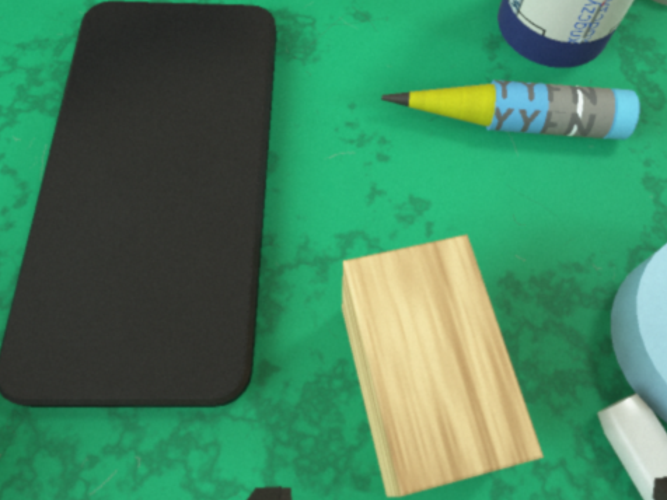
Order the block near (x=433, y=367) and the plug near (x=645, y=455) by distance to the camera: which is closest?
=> The block is the nearer one.
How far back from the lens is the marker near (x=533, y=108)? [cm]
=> Somewhere near 20.7 cm.
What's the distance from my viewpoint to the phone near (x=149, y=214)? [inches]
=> 7.9 in from the camera.
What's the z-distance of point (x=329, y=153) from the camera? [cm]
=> Somewhere near 22.0 cm.
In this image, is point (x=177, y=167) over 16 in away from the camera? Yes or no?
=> no
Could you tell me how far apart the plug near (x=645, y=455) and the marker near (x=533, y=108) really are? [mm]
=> approx 117 mm
